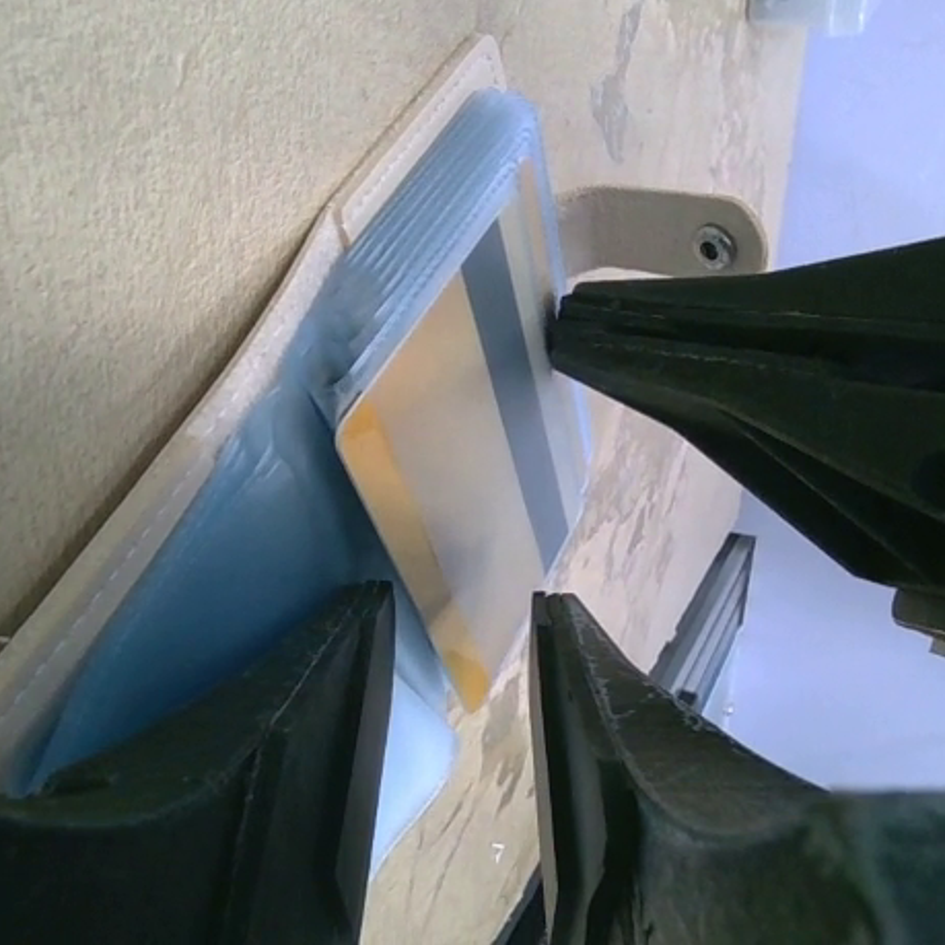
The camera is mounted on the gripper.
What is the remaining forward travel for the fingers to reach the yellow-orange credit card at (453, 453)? ~2 centimetres
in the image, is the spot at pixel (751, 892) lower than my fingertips yes
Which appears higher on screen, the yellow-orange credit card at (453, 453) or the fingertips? the yellow-orange credit card at (453, 453)
